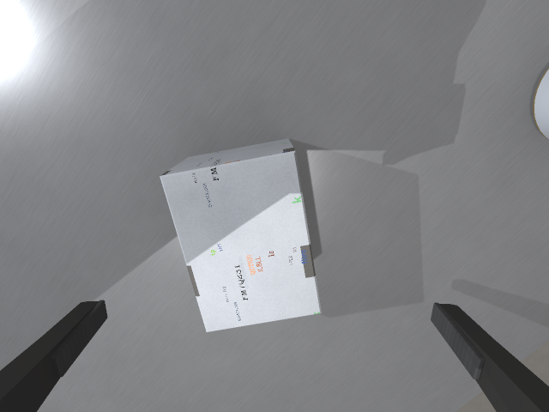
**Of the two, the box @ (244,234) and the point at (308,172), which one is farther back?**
I think the point at (308,172).

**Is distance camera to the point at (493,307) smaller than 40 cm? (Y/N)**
Y

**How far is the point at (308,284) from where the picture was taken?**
The point at (308,284) sits about 14.8 cm away.

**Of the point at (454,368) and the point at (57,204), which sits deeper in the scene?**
The point at (454,368), I'd say.

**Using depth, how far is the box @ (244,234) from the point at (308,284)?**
3.8 cm or so.

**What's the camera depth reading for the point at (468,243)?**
The point at (468,243) sits about 19.9 cm away.

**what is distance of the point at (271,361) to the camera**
22.5 cm, roughly.

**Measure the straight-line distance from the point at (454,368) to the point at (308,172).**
The distance is about 18.3 cm.

